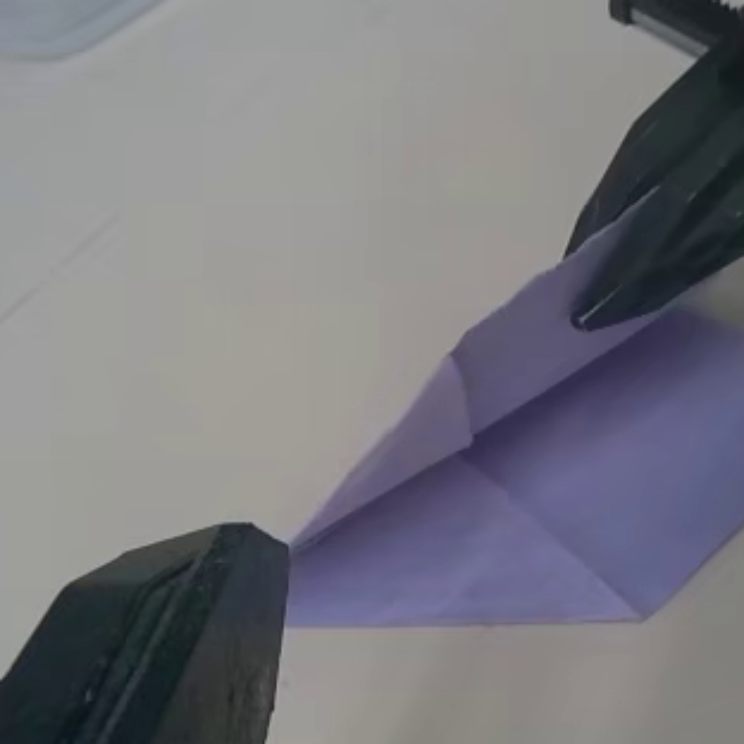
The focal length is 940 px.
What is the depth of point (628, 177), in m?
0.186
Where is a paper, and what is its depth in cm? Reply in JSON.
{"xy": [568, 470], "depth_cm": 21.4}
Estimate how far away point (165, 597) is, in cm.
7.3
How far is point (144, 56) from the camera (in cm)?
43.2
